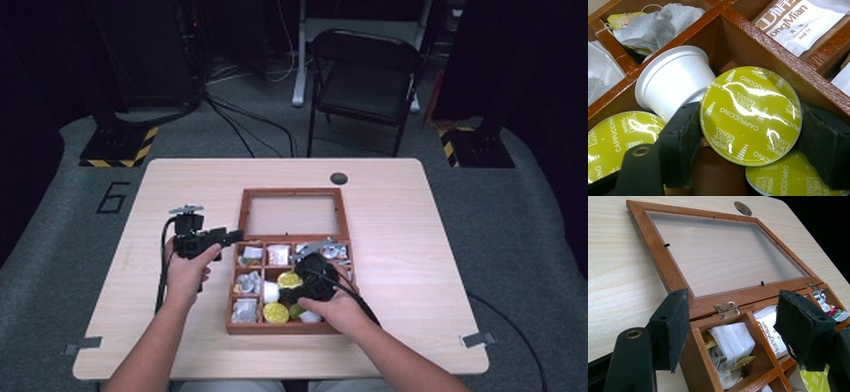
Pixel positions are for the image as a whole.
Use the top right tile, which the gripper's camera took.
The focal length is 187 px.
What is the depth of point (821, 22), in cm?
11.3
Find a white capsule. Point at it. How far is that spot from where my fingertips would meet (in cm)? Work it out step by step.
Where the fingertips would meet: at (747, 114), depth ~ 11.2 cm
White capsule: at (671, 77), depth ~ 9.9 cm
Forward = object depth - fingertip depth = 9.9 - 11.2 = -1.3 cm
Right of the fingertips ~ -4.1 cm
Down from the fingertips ~ -2.0 cm
Distance = sqrt(forward**2 + right**2 + down**2) = sqrt((-1.3)**2 + (-4.1)**2 + (-2.0)**2) = 4.7 cm
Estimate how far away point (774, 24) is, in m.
0.122
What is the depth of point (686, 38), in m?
0.107
